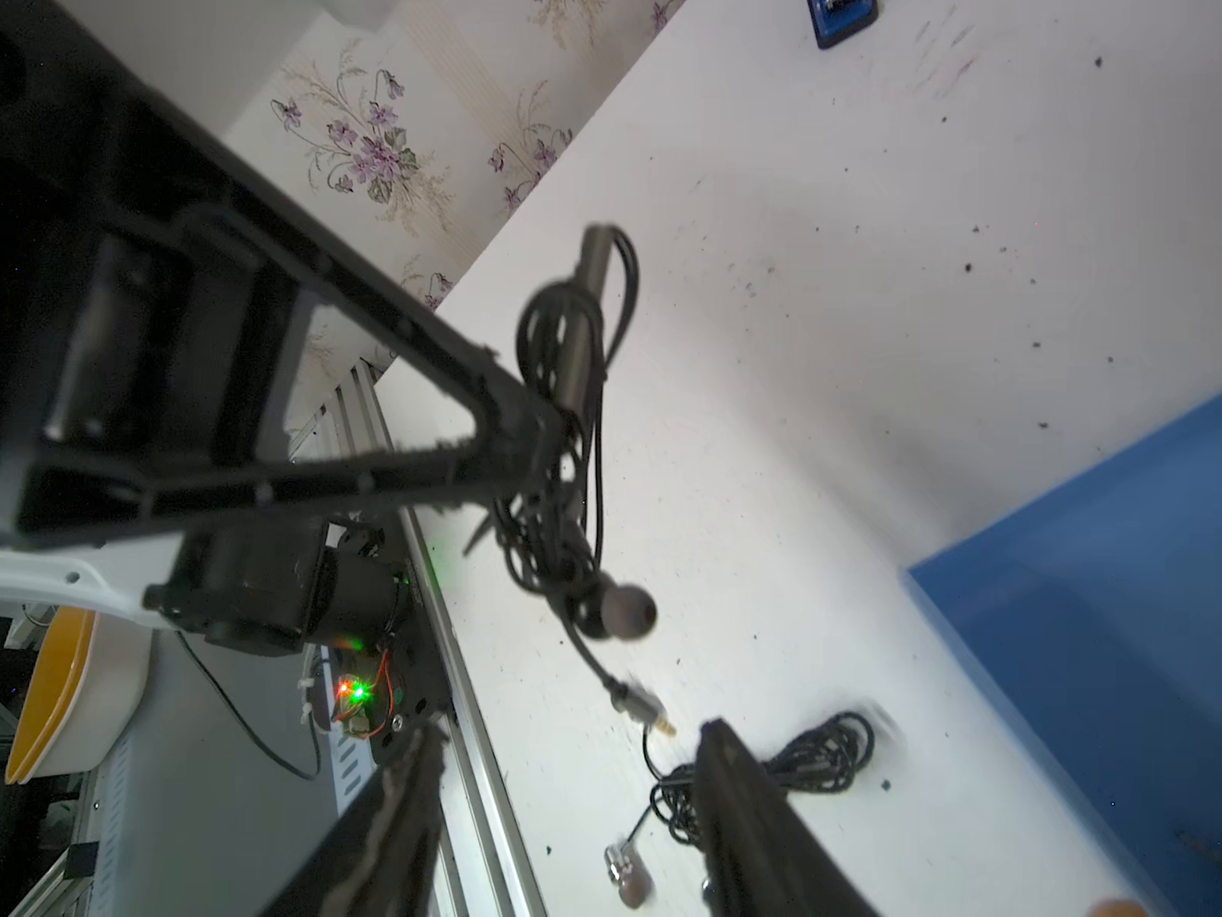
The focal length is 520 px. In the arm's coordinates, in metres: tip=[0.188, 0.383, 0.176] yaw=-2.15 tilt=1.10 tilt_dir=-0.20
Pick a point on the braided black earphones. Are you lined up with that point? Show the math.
Braided black earphones: pixel (812, 754)
Going straight down, the gripper lands at: (798, 762)
Error right in the picture ≈ 0.009 m
Error up in the picture ≈ 0.002 m
Picture right, in the arm's axes = (cos(yaw), sin(yaw)) = (cos(-2.15), sin(-2.15)) = (-0.547, -0.837)
Picture up, in the arm's axes = (-sin(yaw), cos(yaw)) = (0.837, -0.547)
Move = error right × picture right + error up × picture up = 0.009 × (-0.547, -0.837) + 0.002 × (0.837, -0.547) = (-0.003, -0.009) m
Target = tip + move = (0.188, 0.383) + (-0.003, -0.009) = (0.185, 0.374) m
Length of the move = √((-0.003)² + (-0.009)²) = 0.009 m
Lined up (within 0.02 m)? 0.009 < 0.02, so yes
